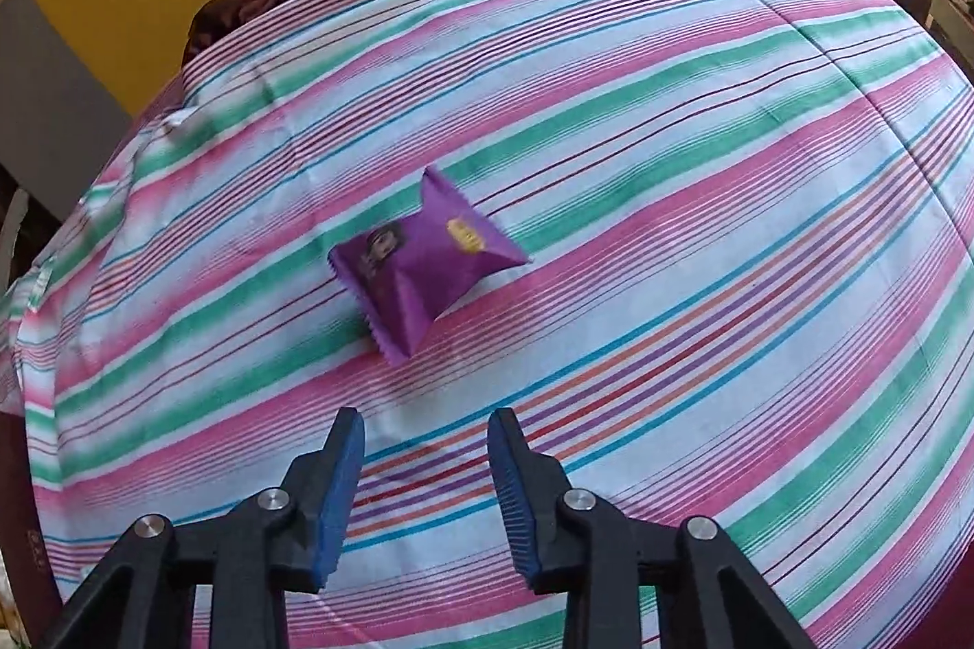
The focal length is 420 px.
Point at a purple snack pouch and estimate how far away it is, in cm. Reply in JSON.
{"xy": [409, 268], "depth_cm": 13.8}
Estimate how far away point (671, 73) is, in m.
0.163
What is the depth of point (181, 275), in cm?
21.9
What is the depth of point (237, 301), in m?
0.198
